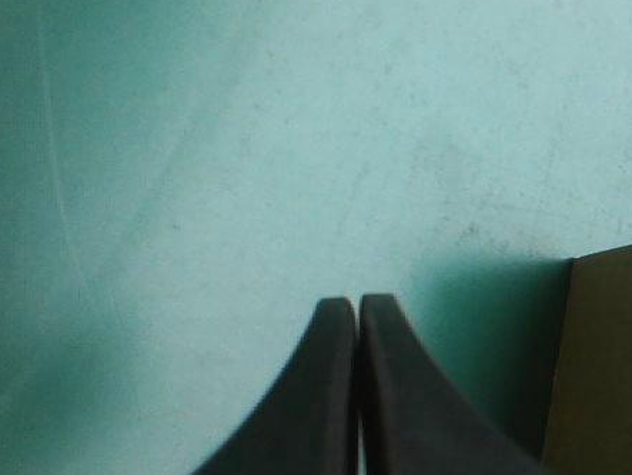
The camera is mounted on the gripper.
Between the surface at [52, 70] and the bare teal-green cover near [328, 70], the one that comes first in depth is the surface at [52, 70].
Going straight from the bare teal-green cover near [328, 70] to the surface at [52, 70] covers 10.8 centimeters.
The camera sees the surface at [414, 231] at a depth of 30.1 centimeters.
